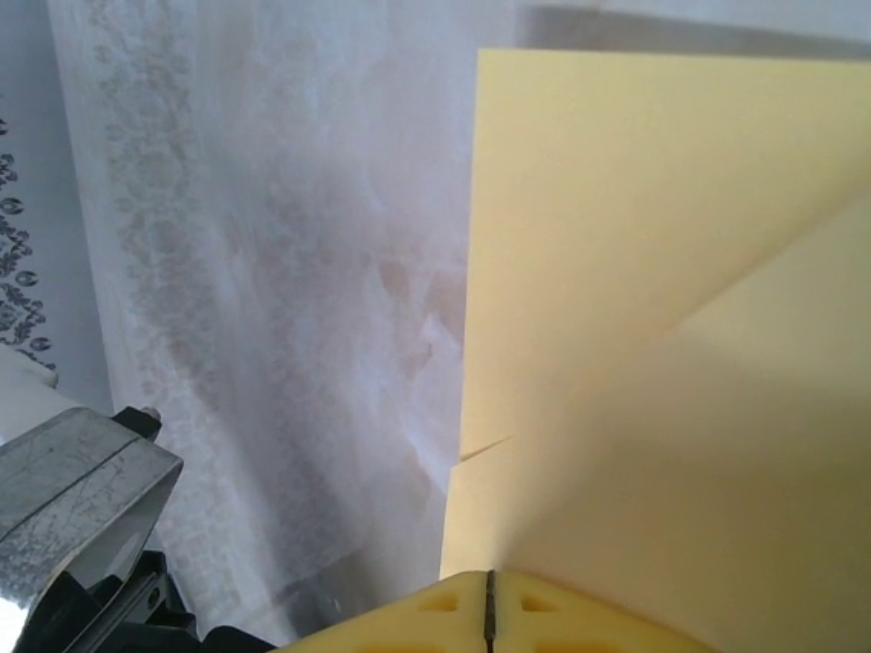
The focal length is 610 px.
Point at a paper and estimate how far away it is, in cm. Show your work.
Location: (741, 463)
Opposite edges: (709, 643), (728, 59)
Size in the image = √((728 - 709)² + (643 - 59)²) = 584 px
True size ≈ 6.2 cm
Distance = focal length · true size / size in the image = 610 · 6.2 / 584 = 6.5 cm
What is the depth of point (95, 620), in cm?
15.1
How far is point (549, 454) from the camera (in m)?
0.09
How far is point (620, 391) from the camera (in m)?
0.07
